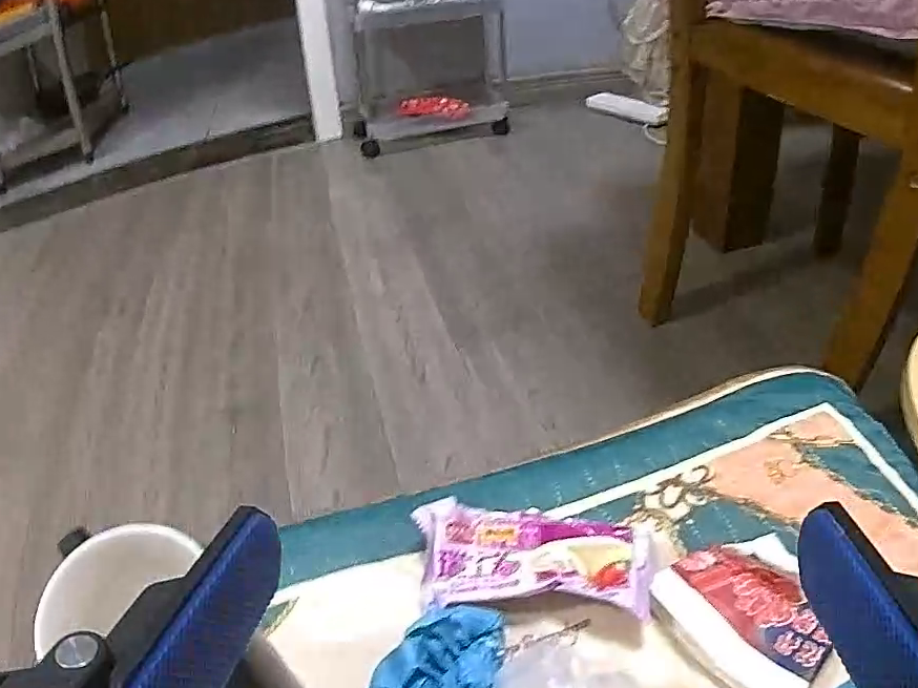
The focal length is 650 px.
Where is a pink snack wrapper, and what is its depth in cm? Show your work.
Position in the image: (536, 564)
Endpoints: (426, 553), (659, 564)
Size in pixels = √((659 - 426)² + (564 - 553)²) = 233 px
True size ≈ 11.3 cm
Depth = focal length × true size / size in pixels = 650 × 11.3 / 233 = 31.5 cm
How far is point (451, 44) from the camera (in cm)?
143.7
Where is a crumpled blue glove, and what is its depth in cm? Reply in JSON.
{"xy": [436, 675], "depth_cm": 24.2}
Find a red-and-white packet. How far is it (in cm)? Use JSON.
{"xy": [743, 616], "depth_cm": 27.8}
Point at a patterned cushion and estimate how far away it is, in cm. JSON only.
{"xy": [379, 616], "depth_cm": 29.5}
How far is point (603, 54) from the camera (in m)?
1.657
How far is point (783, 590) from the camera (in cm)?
28.4
